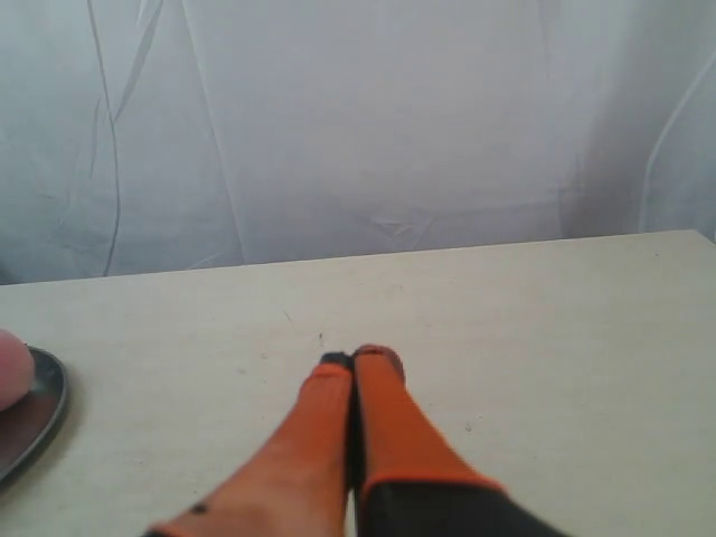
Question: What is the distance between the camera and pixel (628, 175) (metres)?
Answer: 0.779 metres, roughly.

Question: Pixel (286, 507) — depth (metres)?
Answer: I'd estimate 0.064 metres.

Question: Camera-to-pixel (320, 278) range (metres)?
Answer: The camera is 0.662 metres from pixel (320, 278).

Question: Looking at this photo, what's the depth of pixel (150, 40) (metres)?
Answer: The camera is 0.692 metres from pixel (150, 40).

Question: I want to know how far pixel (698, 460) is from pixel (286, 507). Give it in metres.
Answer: ~0.404 metres

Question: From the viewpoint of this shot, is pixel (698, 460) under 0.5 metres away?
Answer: Yes.

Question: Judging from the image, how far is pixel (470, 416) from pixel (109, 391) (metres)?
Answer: Around 0.319 metres, point to point.

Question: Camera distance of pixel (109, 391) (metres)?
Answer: Its depth is about 0.501 metres.

